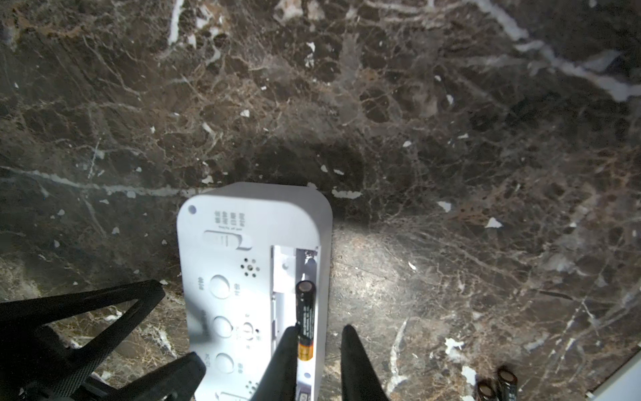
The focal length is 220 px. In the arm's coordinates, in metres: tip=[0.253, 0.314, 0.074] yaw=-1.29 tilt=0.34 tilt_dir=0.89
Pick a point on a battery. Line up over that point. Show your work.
Battery: at (305, 312)
Going straight down, the gripper lands at: (336, 268)
Gap right in the image ≈ -0.009 m
Gap up in the image ≈ 0.000 m
Image right, in the arm's axes = (cos(yaw), sin(yaw)) = (cos(-1.29), sin(-1.29)) = (0.277, -0.961)
Image up, in the arm's axes = (-sin(yaw), cos(yaw)) = (0.961, 0.277)
Move = gap right × image right + gap up × image up = -0.009 × (0.277, -0.961) + 0.000 × (0.961, 0.277) = (-0.002, 0.009) m
Goal = tip + move = (0.253, 0.314) + (-0.002, 0.009) = (0.251, 0.323) m
Distance to move = √((-0.002)² + 0.009²) = 0.009 m
Lined up before moving (within 0.02 m)? 0.009 < 0.02, so yes
